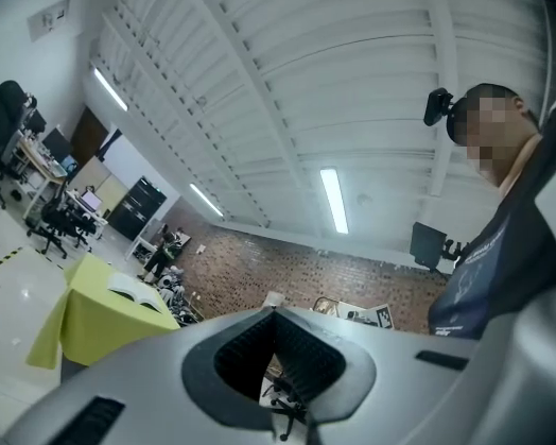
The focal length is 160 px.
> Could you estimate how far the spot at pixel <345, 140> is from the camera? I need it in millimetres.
1685 mm
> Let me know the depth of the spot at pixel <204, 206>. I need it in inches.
190 in
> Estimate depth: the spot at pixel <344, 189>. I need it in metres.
2.27 m
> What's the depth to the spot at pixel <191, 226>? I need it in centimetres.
599 cm
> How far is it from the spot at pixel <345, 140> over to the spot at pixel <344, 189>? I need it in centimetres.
77 cm
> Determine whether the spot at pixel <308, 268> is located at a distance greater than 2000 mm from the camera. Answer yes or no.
yes
